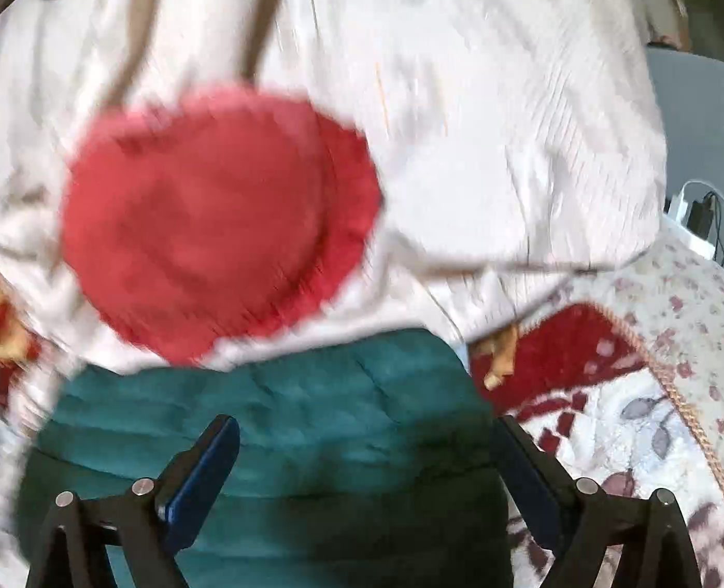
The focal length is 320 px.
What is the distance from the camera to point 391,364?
0.833ft

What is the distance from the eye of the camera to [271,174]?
0.304 metres

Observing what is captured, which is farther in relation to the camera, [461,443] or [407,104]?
[407,104]

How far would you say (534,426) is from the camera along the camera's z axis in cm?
28.2

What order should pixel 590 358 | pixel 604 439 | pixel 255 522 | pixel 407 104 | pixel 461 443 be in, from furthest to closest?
pixel 407 104
pixel 590 358
pixel 604 439
pixel 461 443
pixel 255 522

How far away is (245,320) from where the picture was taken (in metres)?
0.363

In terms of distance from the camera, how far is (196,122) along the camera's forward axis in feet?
0.864

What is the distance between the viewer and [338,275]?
0.380 m

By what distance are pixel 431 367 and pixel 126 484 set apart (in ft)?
0.891

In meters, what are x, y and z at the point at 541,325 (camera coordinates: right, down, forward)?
(0.225, 0.034, 0.353)

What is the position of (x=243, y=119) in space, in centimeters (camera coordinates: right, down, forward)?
(-11.7, -17.9, 27.3)

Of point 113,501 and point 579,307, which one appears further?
point 579,307

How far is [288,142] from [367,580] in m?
0.357

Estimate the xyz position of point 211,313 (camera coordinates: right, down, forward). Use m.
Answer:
(-0.176, 0.020, 0.345)

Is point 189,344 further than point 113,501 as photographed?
Yes

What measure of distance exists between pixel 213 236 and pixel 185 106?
0.508 feet

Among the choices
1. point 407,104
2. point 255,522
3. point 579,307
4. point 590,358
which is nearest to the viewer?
point 255,522

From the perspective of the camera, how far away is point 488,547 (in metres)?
0.120

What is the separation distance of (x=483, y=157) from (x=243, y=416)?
0.386 meters

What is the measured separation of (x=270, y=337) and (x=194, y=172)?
0.703 ft

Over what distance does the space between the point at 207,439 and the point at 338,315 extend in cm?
30.3

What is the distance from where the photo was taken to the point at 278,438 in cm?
20.1

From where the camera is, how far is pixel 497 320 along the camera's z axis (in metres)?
0.321
